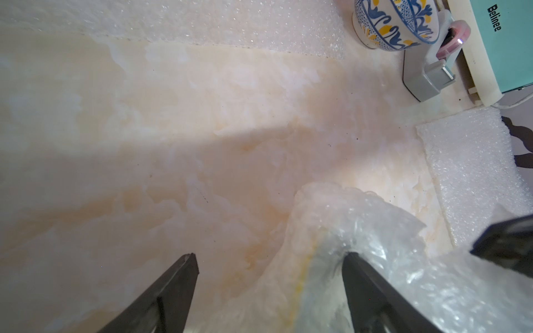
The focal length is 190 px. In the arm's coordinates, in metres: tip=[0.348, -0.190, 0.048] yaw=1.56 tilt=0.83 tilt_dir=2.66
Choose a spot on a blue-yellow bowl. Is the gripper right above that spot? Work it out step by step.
Blue-yellow bowl: pixel (395, 23)
Where the gripper would land: (245, 254)
Offset right in the picture ~ 0.134 m
Offset up in the picture ~ 0.197 m
Picture right, in the arm's axes = (cos(yaw), sin(yaw)) = (cos(1.56), sin(1.56)) = (0.011, 1.000)
Picture up, in the arm's axes = (-sin(yaw), cos(yaw)) = (-1.000, 0.011)
Move = offset right * picture right + offset up * picture up = 0.134 * (0.011, 1.000) + 0.197 * (-1.000, 0.011) = (-0.196, 0.136) m
Goal = tip + move = (0.348, -0.190) + (-0.196, 0.136) = (0.152, -0.054) m
Distance to move = sqrt((-0.196)**2 + 0.136**2) = 0.239 m
Lined up (within 0.02 m)? 0.239 >= 0.02, so no
